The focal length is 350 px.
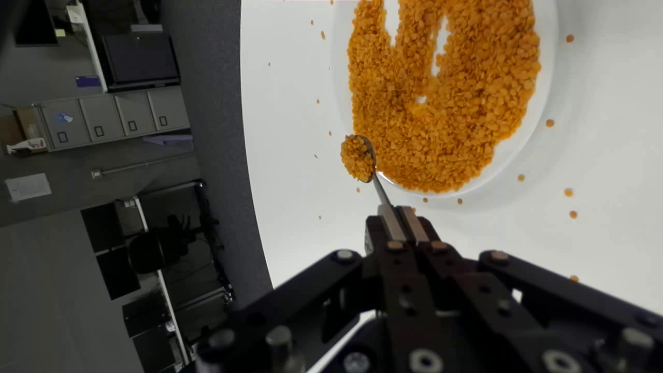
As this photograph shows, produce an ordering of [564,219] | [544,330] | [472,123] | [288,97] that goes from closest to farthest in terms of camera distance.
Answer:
[544,330]
[564,219]
[472,123]
[288,97]

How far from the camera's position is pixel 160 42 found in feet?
12.262

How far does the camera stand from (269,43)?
0.440 meters

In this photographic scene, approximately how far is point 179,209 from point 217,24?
7.995 ft

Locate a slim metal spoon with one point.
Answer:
(382, 190)

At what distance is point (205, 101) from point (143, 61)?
0.970 m

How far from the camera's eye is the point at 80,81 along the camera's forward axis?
367.4 cm

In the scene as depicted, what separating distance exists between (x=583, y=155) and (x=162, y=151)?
14.096 feet

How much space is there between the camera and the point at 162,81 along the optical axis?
3782 mm

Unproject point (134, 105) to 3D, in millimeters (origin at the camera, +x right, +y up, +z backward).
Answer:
(-2017, 847, -3731)

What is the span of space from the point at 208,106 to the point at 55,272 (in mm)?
2462

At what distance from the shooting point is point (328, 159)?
15.63 inches

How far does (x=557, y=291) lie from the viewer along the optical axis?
0.102m

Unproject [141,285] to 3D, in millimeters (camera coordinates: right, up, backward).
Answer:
(-2138, -1147, -4099)

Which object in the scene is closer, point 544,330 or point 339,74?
point 544,330

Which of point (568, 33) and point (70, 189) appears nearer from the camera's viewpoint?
point (568, 33)

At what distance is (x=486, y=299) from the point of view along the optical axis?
9.2 centimetres

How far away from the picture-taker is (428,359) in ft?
0.237
